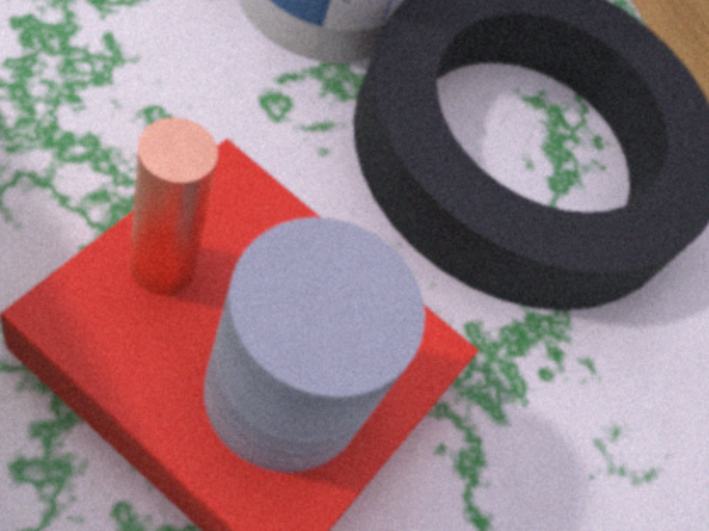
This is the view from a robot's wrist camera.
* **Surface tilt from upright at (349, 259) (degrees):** 90
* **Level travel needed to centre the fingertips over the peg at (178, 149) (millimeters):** 96
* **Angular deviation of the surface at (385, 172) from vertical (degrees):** 0
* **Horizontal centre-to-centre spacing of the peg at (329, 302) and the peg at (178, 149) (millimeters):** 44
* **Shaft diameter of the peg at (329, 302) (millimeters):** 38
